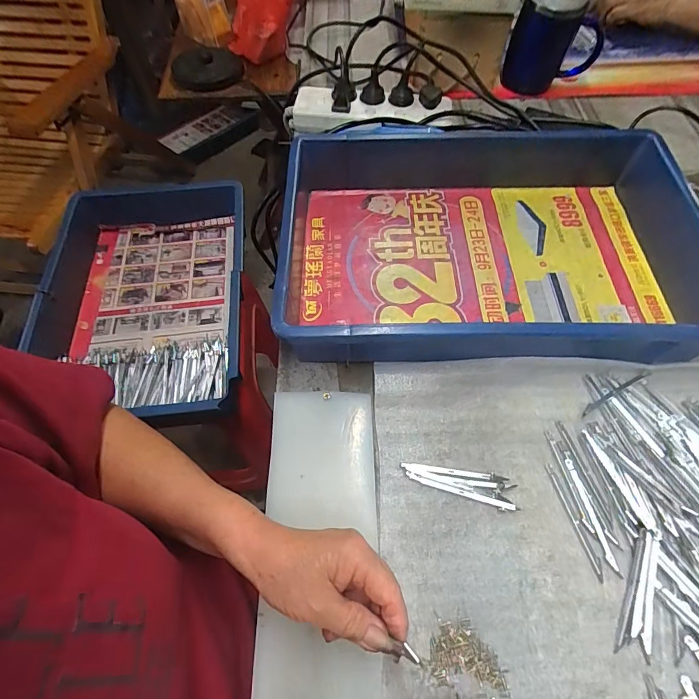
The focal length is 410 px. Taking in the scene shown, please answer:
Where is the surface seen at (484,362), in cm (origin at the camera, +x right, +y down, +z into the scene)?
(13.1, 1.4, 40.0)

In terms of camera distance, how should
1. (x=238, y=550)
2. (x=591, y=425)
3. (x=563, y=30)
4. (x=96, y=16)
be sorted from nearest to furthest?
(x=238, y=550)
(x=591, y=425)
(x=563, y=30)
(x=96, y=16)

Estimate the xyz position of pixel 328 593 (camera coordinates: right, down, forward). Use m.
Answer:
(-0.013, 0.151, 0.242)

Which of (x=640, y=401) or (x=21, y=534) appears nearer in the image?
(x=21, y=534)

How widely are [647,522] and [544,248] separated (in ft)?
0.980

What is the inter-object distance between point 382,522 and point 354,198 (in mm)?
391

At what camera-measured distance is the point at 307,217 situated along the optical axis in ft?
1.674

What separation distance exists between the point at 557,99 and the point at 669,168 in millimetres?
257

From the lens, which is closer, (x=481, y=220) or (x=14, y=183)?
(x=481, y=220)

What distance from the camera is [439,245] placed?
1.595 ft

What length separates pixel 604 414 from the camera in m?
0.381

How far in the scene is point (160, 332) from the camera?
2.028 ft

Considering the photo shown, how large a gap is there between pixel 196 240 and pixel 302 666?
0.645 meters

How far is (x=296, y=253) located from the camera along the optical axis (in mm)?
483

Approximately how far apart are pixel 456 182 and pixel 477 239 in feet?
0.287

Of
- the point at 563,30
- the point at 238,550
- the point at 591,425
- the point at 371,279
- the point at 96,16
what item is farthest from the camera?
the point at 96,16

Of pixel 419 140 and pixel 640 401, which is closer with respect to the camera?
pixel 640 401

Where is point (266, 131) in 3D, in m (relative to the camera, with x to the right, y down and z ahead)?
(-0.294, -0.761, 1.469)

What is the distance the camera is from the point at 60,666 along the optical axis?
16.9cm

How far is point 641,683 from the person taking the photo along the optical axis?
0.283 metres

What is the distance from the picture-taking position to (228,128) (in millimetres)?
1562

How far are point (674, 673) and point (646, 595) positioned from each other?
49 mm

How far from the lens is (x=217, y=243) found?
2.341ft
